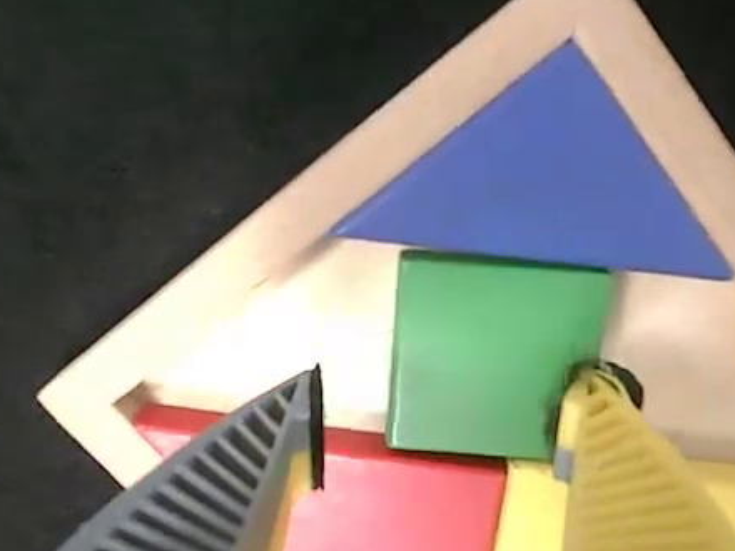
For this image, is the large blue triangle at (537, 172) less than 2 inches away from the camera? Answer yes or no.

no

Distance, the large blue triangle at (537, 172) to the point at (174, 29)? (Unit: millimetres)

~62 millimetres

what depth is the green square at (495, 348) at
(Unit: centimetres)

~13.0 centimetres

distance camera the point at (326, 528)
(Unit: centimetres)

~14.4 centimetres

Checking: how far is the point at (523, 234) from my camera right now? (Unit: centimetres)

~12.3 centimetres

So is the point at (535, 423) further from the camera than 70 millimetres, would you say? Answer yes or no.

yes

